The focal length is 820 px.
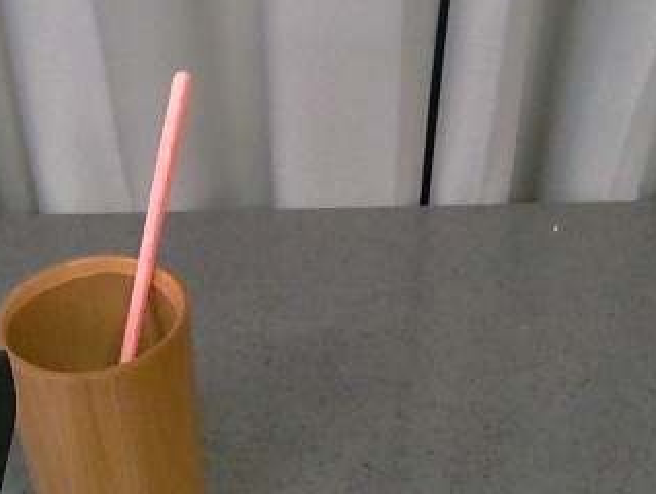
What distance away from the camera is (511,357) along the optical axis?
521 millimetres

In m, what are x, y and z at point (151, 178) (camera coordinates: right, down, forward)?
(-0.140, -0.055, 0.636)

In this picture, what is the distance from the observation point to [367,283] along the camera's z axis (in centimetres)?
57.9

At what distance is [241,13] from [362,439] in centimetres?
32.5

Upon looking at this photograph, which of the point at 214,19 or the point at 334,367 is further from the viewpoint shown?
the point at 214,19

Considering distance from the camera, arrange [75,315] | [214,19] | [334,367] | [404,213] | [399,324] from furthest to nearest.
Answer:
[404,213] > [214,19] > [399,324] > [334,367] > [75,315]

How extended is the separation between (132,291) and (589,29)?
0.416 meters

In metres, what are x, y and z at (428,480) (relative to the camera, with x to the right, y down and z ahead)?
(0.051, 0.120, 0.437)

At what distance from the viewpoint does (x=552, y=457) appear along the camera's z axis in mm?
454

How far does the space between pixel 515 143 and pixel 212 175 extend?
0.809 feet

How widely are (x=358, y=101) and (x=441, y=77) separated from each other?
2.92 inches

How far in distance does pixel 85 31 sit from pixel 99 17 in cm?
1.7

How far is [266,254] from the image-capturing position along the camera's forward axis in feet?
1.978

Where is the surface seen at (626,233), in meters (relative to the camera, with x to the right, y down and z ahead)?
(0.227, -0.011, 0.642)

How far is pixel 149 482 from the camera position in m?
0.350

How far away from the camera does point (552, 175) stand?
2.280 feet

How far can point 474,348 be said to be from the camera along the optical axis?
0.525 metres

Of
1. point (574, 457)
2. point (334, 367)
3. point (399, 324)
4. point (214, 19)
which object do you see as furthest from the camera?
point (214, 19)

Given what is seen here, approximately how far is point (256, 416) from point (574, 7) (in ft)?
1.260

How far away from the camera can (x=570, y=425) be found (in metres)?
0.475

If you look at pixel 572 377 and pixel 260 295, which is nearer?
pixel 572 377

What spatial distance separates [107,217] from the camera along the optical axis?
0.640 metres
